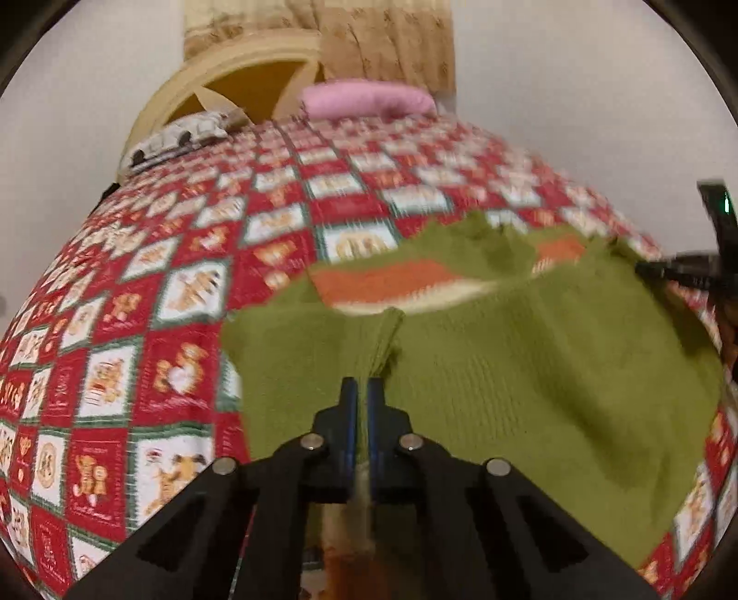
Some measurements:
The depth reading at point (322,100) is 74.8 cm.
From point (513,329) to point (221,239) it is 29.6 cm.
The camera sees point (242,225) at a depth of 30.1 cm.
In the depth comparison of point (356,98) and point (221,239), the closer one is point (221,239).
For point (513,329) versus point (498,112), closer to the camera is point (513,329).
